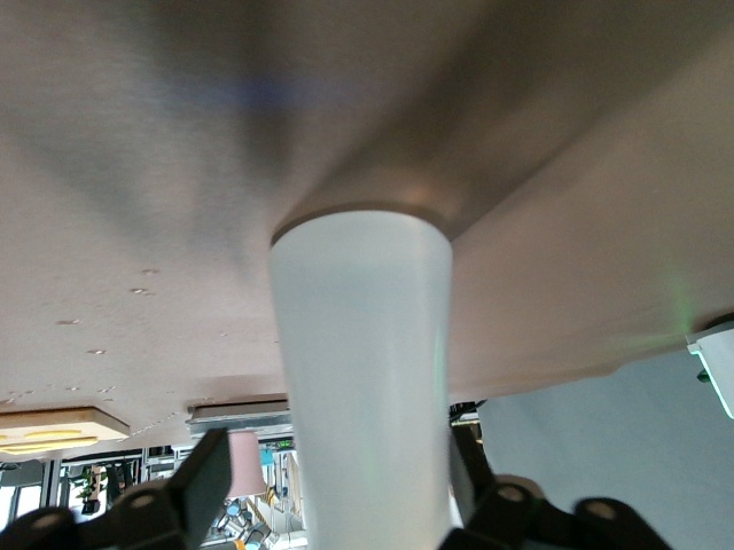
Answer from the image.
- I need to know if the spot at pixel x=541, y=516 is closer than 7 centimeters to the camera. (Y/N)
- N
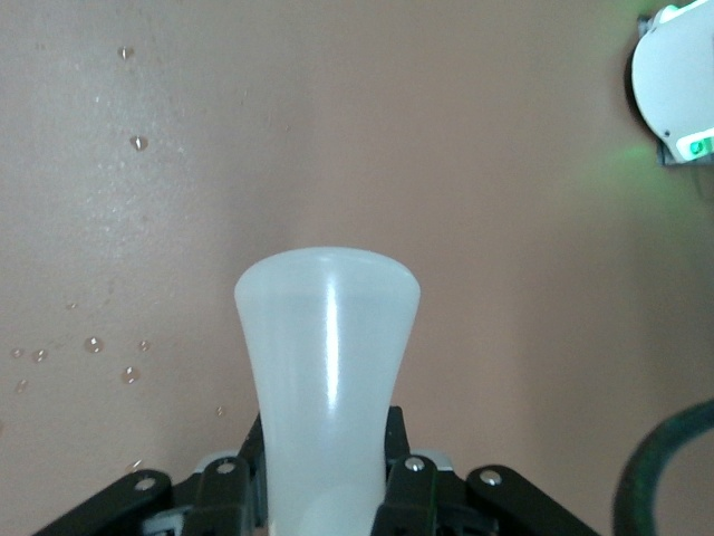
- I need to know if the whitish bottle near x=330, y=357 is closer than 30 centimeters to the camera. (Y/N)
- Y
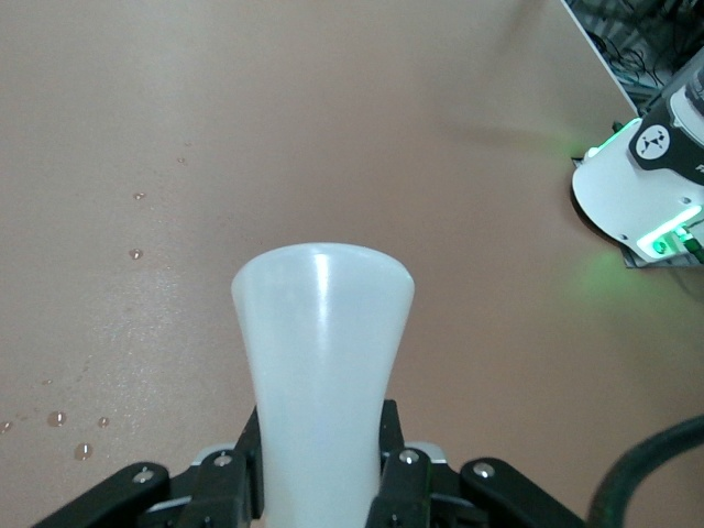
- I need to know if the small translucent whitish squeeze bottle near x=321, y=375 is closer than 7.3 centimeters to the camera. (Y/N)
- N
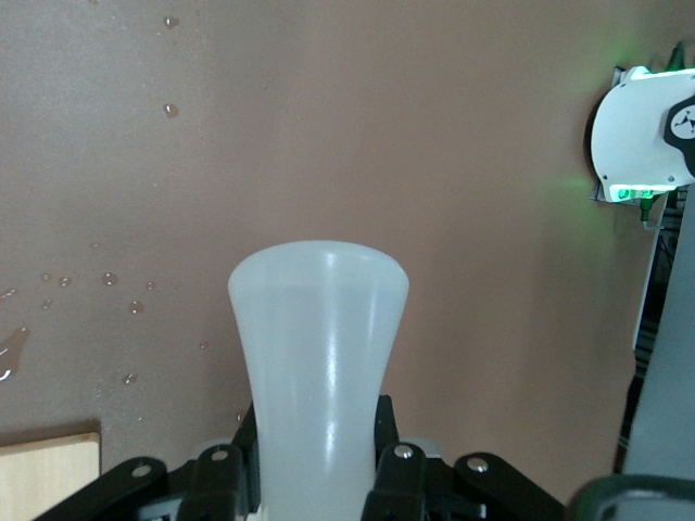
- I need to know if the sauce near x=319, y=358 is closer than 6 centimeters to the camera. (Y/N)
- N
